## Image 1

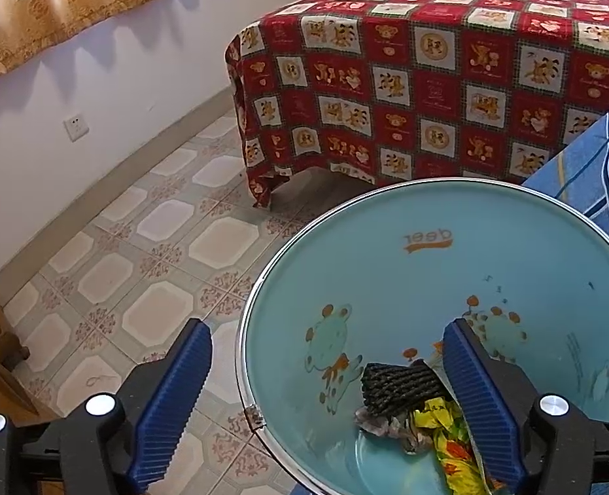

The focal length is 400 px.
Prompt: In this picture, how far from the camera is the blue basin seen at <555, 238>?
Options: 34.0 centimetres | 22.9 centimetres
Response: 22.9 centimetres

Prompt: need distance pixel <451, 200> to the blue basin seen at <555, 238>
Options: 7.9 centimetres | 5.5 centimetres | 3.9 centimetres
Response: 7.9 centimetres

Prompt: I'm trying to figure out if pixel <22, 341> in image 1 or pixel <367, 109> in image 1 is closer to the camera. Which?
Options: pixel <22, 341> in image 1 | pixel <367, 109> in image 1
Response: pixel <367, 109> in image 1

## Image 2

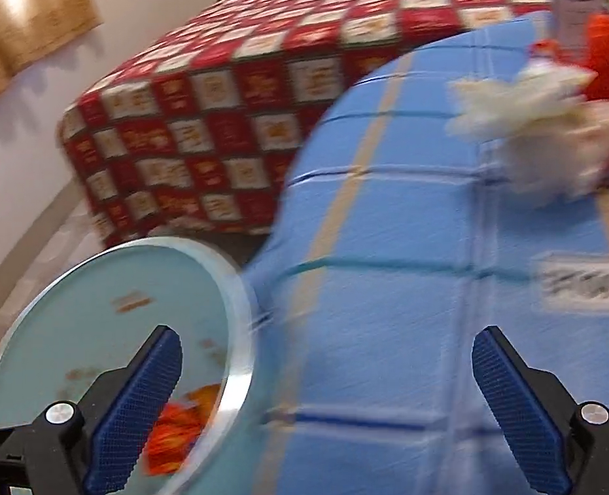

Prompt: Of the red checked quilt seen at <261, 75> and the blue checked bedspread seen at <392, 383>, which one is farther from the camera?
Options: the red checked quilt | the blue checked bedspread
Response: the red checked quilt

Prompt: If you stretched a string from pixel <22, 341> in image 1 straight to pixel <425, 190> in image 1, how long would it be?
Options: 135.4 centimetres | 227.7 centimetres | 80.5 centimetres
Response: 135.4 centimetres

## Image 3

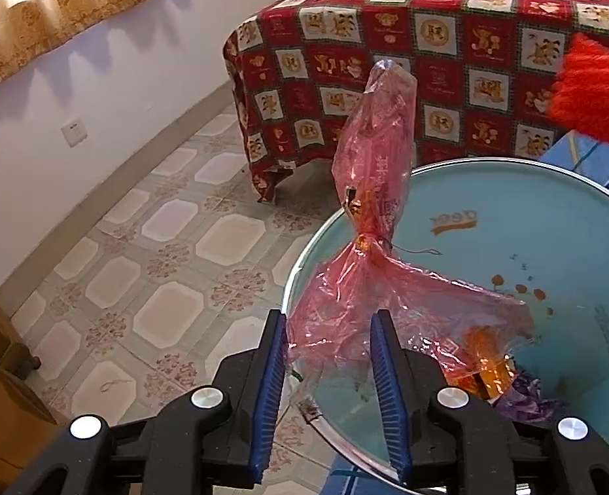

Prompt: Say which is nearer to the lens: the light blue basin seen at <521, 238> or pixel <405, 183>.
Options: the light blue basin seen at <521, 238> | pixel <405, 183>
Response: pixel <405, 183>

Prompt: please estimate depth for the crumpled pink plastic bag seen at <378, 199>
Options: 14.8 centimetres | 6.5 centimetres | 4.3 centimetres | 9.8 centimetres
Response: 14.8 centimetres

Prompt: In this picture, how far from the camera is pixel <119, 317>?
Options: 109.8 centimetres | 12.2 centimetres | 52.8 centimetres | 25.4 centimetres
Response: 109.8 centimetres

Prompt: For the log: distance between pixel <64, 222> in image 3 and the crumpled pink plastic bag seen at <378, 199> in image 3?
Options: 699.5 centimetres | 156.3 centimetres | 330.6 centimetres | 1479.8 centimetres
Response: 156.3 centimetres

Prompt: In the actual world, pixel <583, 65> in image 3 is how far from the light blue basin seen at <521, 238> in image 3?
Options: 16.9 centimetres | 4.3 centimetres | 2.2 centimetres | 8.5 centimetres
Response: 16.9 centimetres

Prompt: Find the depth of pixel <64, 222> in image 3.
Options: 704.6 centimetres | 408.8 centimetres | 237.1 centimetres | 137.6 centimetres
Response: 137.6 centimetres

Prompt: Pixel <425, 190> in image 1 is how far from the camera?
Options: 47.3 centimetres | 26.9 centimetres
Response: 26.9 centimetres

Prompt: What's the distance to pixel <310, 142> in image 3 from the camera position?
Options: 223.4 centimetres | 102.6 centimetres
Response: 102.6 centimetres

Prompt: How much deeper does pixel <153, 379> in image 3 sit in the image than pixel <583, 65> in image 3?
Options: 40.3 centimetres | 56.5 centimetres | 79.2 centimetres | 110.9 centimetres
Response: 79.2 centimetres

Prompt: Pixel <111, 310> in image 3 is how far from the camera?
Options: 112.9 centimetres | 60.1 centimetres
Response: 112.9 centimetres

